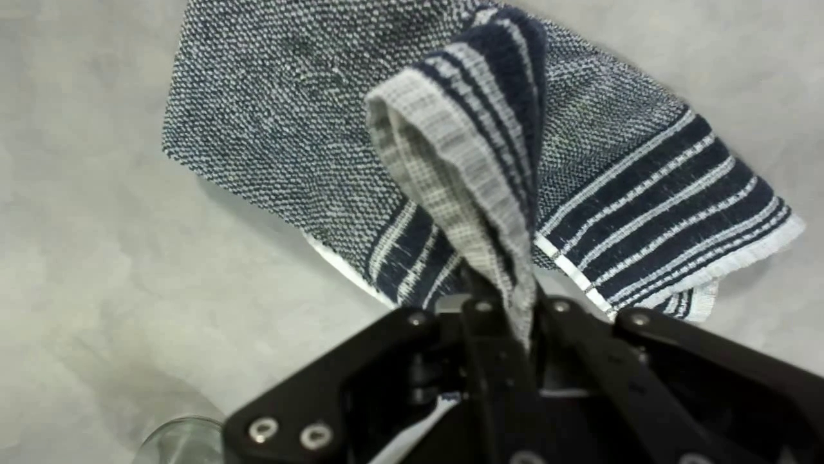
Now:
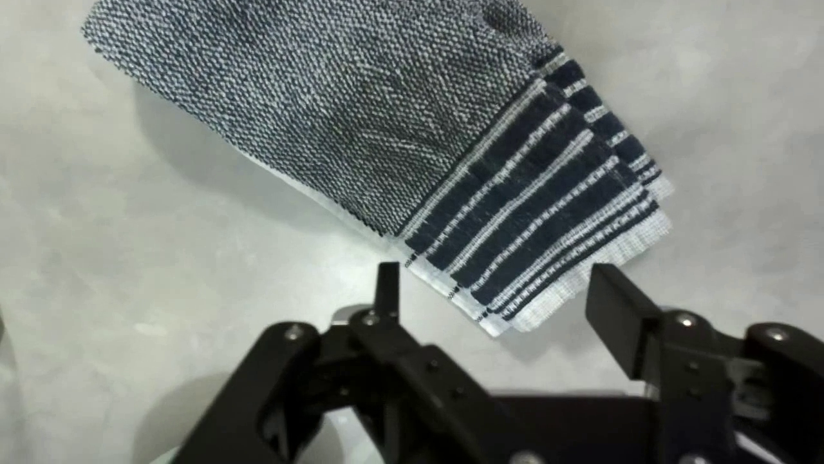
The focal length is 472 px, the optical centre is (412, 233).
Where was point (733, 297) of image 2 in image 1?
out of view
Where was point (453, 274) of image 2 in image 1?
hidden
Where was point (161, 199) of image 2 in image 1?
[346, 315]
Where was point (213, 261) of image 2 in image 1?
hidden
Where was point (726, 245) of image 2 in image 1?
out of view
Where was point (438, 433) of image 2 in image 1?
on the gripper
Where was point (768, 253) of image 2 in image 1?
out of view
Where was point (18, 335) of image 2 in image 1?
hidden
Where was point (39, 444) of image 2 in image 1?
out of view
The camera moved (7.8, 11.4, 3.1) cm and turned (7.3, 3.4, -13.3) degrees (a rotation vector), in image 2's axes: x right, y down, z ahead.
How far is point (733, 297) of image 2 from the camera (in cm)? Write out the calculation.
In image 1: out of view, so can't triangulate
Depth by eye ≈ 35.4 cm
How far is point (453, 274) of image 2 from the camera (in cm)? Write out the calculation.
In image 1: hidden, so can't triangulate
Depth by eye ≈ 32.0 cm
